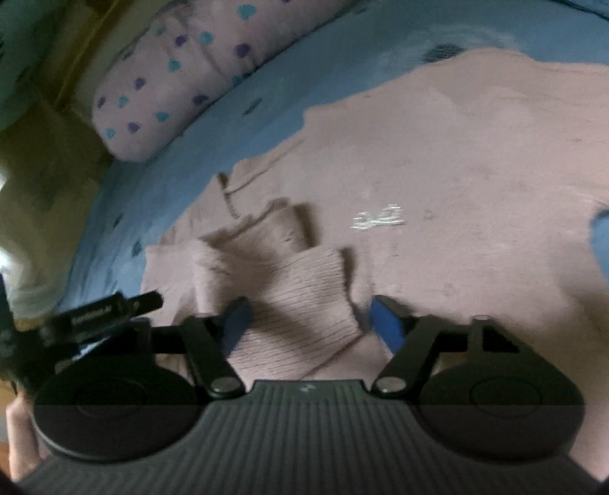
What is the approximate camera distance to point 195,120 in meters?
0.727

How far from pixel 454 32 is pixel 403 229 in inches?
11.81

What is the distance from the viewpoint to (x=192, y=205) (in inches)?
13.81

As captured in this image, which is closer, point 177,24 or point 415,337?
point 415,337

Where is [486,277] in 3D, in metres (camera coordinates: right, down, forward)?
(0.086, 0.018, 0.117)

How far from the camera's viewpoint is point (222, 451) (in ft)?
0.122

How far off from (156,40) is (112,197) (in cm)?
81.6

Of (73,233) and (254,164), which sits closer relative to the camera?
(254,164)

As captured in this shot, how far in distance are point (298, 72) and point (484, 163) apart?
1.434 ft

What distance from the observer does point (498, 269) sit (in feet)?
0.374

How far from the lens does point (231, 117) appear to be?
0.542 m

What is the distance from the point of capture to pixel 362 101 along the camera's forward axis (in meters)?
0.249

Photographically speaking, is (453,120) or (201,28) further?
(201,28)

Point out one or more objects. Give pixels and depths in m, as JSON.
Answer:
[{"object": "sweater", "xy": [456, 171], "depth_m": 0.156}]

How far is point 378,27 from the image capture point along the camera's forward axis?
388 millimetres

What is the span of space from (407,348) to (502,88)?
0.197 metres

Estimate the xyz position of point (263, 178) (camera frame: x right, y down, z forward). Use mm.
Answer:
(-49, -65, 293)

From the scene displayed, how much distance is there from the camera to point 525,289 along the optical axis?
101 mm
